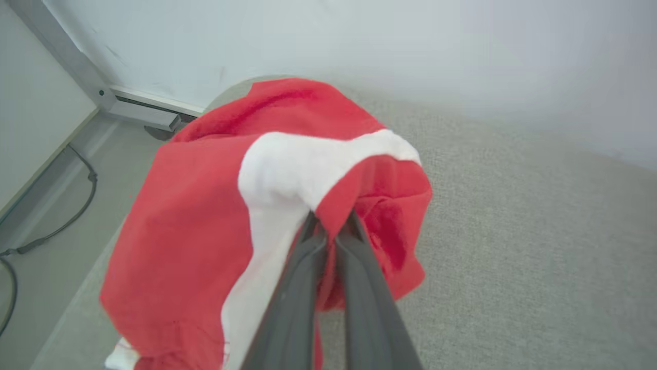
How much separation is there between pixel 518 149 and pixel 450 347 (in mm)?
164

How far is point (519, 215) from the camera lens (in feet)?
0.550

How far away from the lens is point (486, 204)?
171 mm

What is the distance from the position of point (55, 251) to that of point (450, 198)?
717mm

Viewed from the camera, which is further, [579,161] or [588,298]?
[579,161]

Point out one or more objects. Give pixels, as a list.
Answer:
- dark cable (86, 204)

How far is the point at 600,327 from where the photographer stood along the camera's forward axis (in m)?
0.132

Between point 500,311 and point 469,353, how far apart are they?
0.099ft

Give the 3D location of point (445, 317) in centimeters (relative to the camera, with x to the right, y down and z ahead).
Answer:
(6.4, 7.7, 13.5)

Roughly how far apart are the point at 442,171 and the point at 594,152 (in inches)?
6.01

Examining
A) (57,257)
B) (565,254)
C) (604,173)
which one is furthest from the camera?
(57,257)

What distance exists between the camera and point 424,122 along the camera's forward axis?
0.708 ft

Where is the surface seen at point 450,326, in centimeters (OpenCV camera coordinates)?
(6.6, 8.0, 13.3)

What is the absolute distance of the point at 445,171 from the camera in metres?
0.185

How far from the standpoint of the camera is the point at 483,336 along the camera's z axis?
0.130 m

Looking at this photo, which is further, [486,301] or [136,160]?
[136,160]

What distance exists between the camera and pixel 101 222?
1.635ft

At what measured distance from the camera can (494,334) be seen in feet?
0.430
